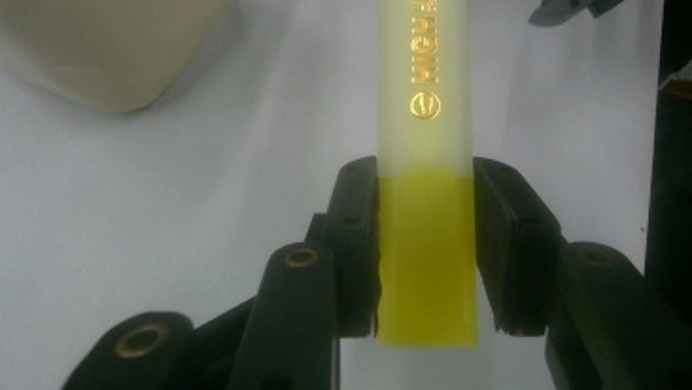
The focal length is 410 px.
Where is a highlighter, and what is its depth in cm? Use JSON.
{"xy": [428, 303], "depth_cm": 8.0}
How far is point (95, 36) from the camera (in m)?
0.115
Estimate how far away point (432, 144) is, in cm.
8.7
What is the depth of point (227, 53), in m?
0.175
